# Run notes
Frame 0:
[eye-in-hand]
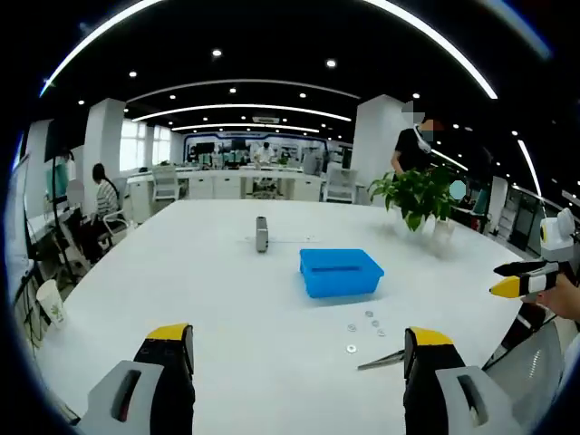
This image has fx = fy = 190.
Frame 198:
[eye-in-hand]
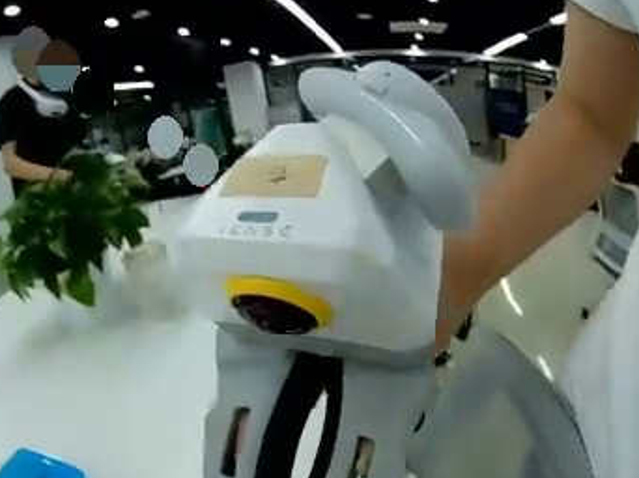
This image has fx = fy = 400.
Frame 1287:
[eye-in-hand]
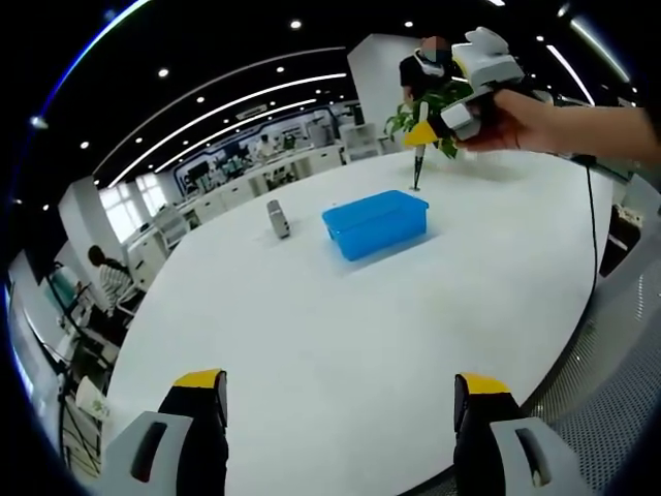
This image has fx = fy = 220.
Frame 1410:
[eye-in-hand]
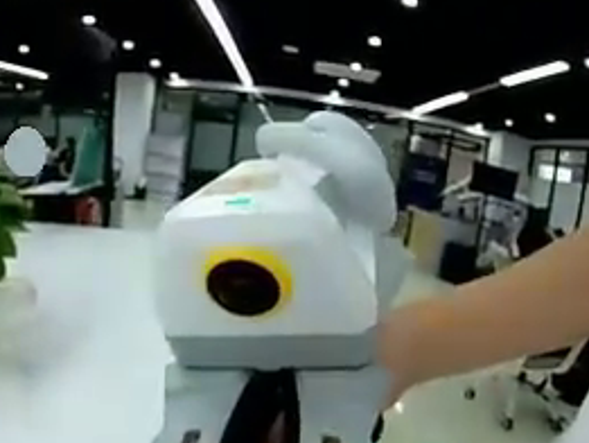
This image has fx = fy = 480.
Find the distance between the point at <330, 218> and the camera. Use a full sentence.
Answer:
The point at <330, 218> appears at a camera distance of 134mm.
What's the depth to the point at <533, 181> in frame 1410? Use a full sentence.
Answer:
The point at <533, 181> in frame 1410 has a depth from the camera of 6146mm.
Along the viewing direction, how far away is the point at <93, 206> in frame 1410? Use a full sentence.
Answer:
Seen from the camera, the point at <93, 206> in frame 1410 lies at a depth of 1809mm.
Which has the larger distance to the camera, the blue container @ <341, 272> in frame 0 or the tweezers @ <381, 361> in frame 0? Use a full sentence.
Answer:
As for the blue container @ <341, 272> in frame 0 and the tweezers @ <381, 361> in frame 0, the farther away is the blue container.
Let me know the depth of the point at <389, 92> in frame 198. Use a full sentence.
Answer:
By my estimate, the point at <389, 92> in frame 198 is 87mm from the camera.
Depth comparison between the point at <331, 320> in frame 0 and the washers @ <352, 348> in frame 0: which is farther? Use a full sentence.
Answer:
For the point at <331, 320> in frame 0 versus the washers @ <352, 348> in frame 0, the deeper object is the point at <331, 320> in frame 0.
